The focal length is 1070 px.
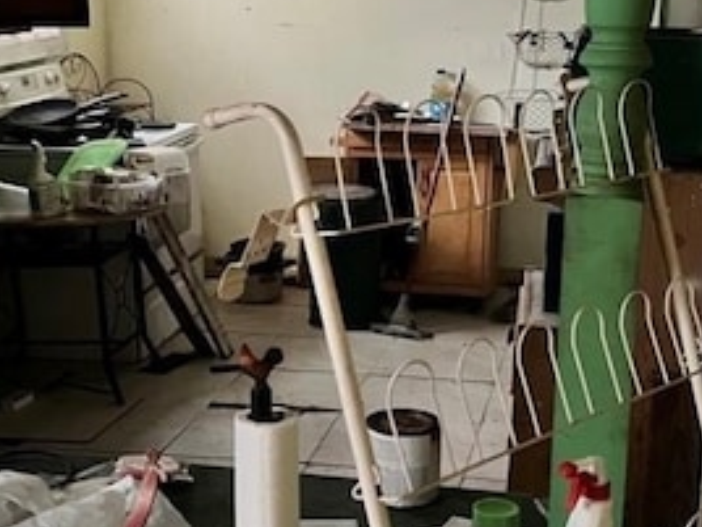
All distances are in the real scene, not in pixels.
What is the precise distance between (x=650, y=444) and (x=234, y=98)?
141 inches

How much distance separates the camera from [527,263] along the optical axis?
567cm

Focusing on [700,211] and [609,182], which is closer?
[609,182]

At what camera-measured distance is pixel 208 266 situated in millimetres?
5994

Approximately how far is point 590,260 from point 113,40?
4.94 meters

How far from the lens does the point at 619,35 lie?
1361 mm

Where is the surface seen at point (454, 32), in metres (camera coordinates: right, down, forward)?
(0.54, -1.20, 5.48)

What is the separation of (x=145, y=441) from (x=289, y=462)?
2572 millimetres

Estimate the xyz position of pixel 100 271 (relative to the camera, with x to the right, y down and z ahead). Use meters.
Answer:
(-1.01, 0.03, 4.33)

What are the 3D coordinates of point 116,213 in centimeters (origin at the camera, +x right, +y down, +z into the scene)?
(-90, -19, 409)

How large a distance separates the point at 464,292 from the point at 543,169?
7.52 ft

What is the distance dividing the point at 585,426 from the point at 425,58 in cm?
427

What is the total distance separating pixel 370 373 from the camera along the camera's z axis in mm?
4515

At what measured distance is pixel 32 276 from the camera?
4452 mm

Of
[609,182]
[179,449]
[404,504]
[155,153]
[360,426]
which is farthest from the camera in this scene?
[155,153]

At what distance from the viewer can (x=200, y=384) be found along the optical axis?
14.5 ft

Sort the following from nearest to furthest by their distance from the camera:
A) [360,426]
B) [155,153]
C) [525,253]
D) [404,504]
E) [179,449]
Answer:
[360,426], [404,504], [179,449], [155,153], [525,253]

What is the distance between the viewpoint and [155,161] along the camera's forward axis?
4601 mm

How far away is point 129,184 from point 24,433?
995 millimetres

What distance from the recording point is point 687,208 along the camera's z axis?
272 centimetres

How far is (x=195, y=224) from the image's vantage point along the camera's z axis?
5.22 meters

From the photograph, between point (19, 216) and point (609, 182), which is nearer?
point (609, 182)
